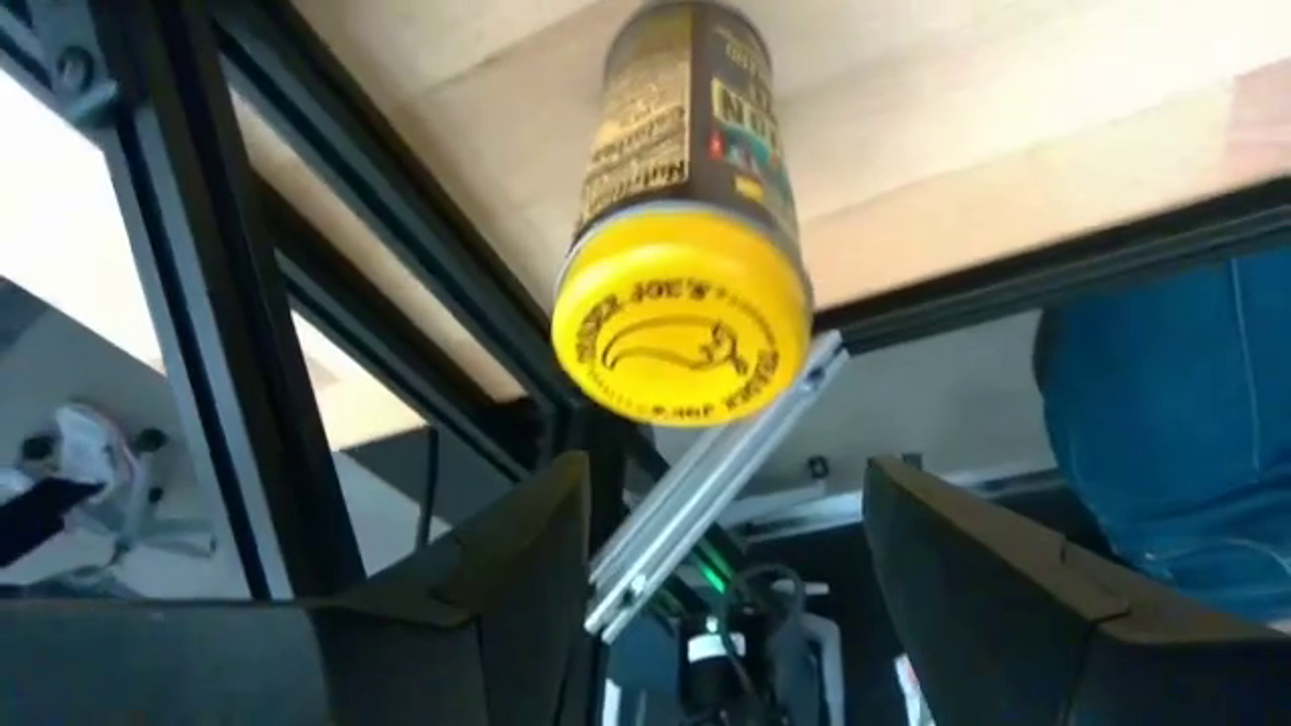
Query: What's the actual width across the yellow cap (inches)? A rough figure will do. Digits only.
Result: 2
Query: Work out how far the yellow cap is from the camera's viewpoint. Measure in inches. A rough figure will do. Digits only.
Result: 5
